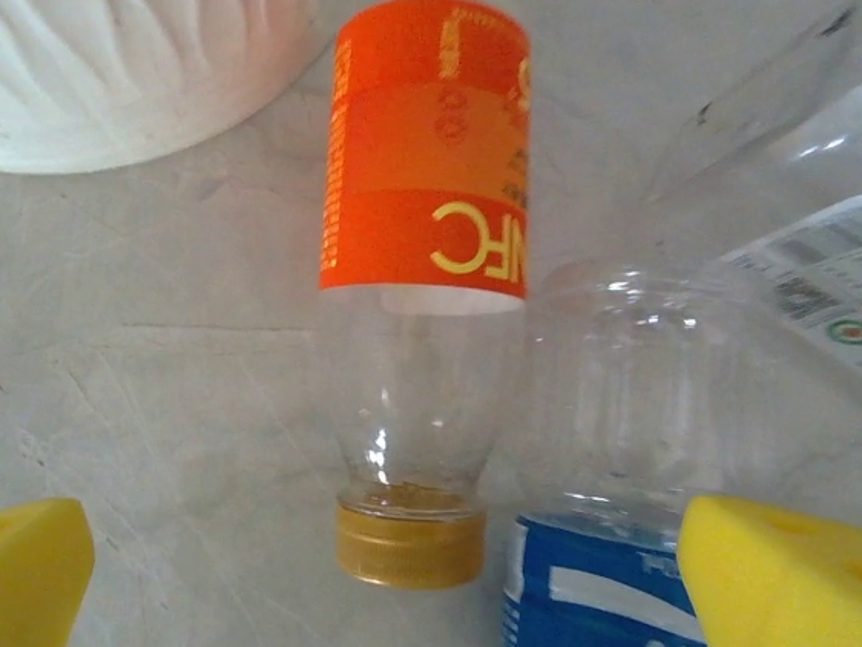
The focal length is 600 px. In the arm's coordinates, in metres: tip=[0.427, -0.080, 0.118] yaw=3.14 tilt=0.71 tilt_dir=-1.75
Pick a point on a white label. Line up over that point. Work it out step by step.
White label: pixel (819, 262)
Spot straight below the gripper: (347, 500)
Error right in the picture ≈ 0.129 m
Error up in the picture ≈ 0.061 m
Picture right, in the arm's axes = (cos(yaw), sin(yaw)) = (cos(3.14), sin(3.14)) = (-1.000, 0.002)
Picture up, in the arm's axes = (-sin(yaw), cos(yaw)) = (-0.002, -1.000)
Move = error right · picture right + error up · picture up = 0.129 · (-1.000, 0.002) + 0.061 · (-0.002, -1.000) = (-0.129, -0.061) m
Target = tip + move = (0.427, -0.080) + (-0.129, -0.061) = (0.298, -0.141) m
Distance to move = √((-0.129)² + (-0.061)²) = 0.143 m
Lined up before the move (within 0.02 m)? 0.143 ≥ 0.02, so no
